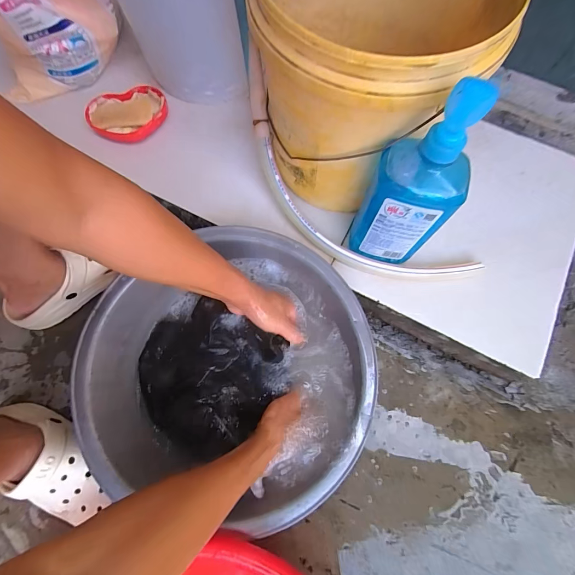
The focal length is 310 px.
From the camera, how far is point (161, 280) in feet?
1.074

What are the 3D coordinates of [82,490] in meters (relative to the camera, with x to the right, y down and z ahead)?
(-0.253, 0.251, 0.388)

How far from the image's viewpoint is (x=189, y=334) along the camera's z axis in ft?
1.460

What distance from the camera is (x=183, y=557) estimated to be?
0.248 meters

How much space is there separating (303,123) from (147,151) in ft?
1.340

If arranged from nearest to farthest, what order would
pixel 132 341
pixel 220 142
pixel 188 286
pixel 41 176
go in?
pixel 41 176 → pixel 188 286 → pixel 132 341 → pixel 220 142

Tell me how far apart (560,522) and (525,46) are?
2.208ft

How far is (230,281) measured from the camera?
14.30 inches

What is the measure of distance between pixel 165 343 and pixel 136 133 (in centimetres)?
34.0

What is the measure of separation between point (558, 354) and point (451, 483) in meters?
0.249

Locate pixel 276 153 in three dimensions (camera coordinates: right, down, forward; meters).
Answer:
(-0.016, -0.196, 0.458)

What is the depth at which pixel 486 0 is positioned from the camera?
0.334 metres

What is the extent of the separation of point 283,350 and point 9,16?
57.8 cm

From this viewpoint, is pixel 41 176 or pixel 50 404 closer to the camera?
pixel 41 176

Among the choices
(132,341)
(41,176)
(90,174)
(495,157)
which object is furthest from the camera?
(495,157)

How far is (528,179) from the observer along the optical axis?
1.652 feet

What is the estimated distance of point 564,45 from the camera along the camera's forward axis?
1.449ft

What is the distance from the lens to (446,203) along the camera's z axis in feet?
1.044

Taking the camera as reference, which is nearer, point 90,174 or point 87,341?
point 90,174

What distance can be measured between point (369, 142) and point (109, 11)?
49.0 cm

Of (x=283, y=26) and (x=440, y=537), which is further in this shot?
(x=440, y=537)

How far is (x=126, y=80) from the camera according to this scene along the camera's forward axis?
548 millimetres

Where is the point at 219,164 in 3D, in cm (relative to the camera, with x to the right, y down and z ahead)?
(-13.2, -23.9, 61.2)
